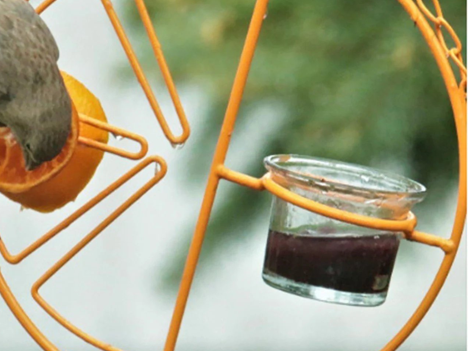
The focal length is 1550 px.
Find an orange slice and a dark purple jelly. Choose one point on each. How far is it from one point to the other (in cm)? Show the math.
Orange slice: pixel (10, 158), depth ≈ 64.7 cm
Dark purple jelly: pixel (334, 260), depth ≈ 61.4 cm
Difference in the image plane ≈ 13.8 cm
Depth difference = 64.7 − 61.4 = 3.3 cm
Distance = √(difference in the image plane² + depth difference²) = √(13.8² + 3.3²) = 14.2 cm
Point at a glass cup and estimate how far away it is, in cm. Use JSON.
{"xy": [331, 240], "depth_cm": 61.6}
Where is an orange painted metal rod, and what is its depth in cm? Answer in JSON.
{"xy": [220, 159], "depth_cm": 60.0}
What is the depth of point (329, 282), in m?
0.613
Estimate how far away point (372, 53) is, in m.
0.766
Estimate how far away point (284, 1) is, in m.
0.769
